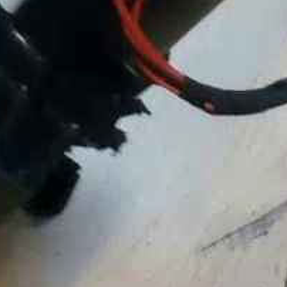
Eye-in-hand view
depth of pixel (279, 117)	49.0 centimetres.
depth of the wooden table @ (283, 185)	45.4 centimetres.
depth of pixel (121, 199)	45.2 centimetres.
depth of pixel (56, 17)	24.8 centimetres.
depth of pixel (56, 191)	44.3 centimetres.
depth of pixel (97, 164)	47.0 centimetres.
